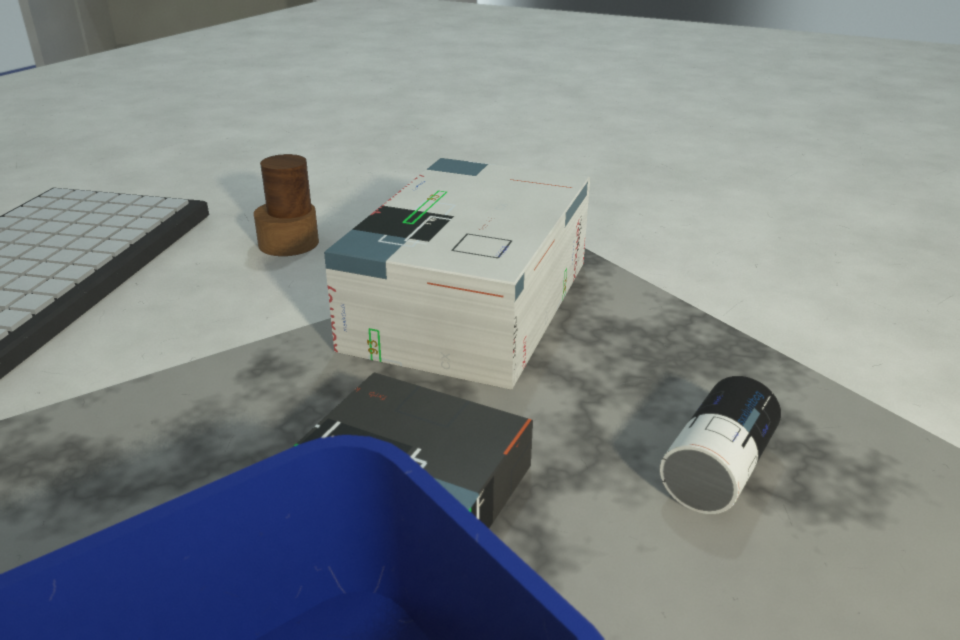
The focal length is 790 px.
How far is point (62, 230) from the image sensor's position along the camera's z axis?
54.1cm

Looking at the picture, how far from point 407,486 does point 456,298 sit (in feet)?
0.513

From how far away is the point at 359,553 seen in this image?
11.11 inches

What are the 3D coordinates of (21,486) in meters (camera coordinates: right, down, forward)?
(-0.199, 0.072, 0.344)

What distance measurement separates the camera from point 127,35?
2038 mm

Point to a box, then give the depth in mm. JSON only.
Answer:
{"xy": [459, 270], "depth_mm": 387}

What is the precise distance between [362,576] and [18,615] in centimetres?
11.1

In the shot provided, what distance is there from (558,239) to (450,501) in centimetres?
23.9

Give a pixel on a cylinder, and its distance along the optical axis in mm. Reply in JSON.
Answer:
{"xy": [286, 186], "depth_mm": 526}

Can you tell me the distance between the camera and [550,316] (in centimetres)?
46.3

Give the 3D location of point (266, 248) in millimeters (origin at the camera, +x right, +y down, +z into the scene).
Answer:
(-146, -49, 544)

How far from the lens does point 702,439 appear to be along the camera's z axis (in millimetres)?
322

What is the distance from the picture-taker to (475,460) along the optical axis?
319 mm

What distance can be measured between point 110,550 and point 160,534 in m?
0.014

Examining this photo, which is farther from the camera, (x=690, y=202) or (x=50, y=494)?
(x=690, y=202)

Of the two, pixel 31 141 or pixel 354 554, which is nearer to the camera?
pixel 354 554

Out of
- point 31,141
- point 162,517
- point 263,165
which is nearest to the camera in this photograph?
point 162,517

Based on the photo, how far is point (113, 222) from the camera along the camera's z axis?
0.549m

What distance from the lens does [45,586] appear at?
0.704 ft
